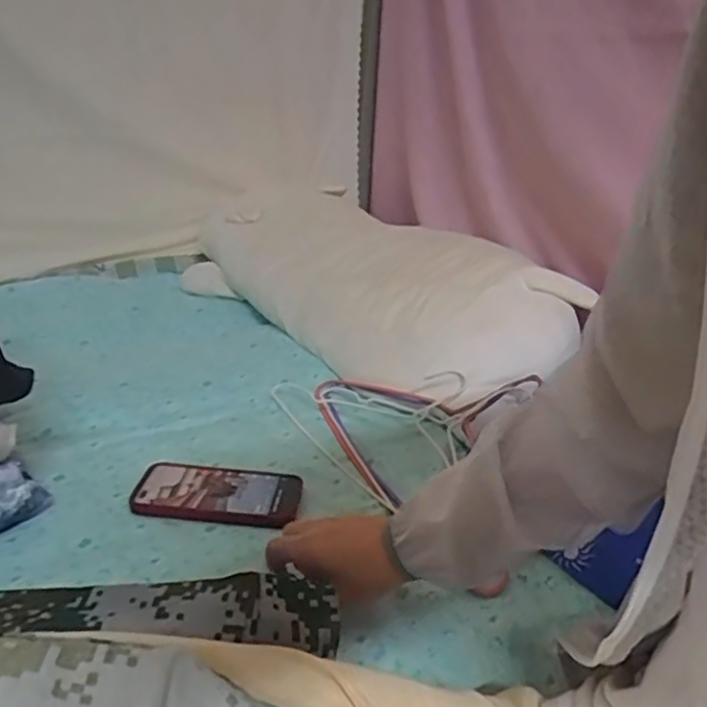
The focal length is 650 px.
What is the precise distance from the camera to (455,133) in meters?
1.220

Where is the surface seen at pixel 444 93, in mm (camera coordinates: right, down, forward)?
(170, -486, 1222)

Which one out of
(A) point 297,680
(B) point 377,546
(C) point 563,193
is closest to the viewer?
(A) point 297,680

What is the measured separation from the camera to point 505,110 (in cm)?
105.6

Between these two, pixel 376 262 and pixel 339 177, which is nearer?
pixel 376 262

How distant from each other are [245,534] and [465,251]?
58.3 cm

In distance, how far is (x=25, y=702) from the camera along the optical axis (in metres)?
0.241

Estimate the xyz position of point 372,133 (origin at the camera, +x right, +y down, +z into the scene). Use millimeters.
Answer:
(42, -482, 1436)

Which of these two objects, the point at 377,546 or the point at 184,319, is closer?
the point at 377,546

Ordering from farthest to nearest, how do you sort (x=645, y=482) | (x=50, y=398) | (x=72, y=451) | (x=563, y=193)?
1. (x=563, y=193)
2. (x=50, y=398)
3. (x=72, y=451)
4. (x=645, y=482)

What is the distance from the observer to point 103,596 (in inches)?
16.73

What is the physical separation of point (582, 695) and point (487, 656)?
135mm

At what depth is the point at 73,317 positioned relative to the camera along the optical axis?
3.571ft

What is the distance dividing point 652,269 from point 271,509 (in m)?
0.474

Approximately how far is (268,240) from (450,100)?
428 millimetres

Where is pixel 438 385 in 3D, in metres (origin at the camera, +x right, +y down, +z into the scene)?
(0.106, 0.040, 0.821)

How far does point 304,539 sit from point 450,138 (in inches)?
36.28

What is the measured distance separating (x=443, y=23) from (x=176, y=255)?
68.7 cm

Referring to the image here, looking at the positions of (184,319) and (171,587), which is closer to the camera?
(171,587)

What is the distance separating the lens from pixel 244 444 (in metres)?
0.785

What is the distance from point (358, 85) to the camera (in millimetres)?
1407

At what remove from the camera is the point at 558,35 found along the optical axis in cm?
98.8

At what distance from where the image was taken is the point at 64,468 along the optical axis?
2.330ft
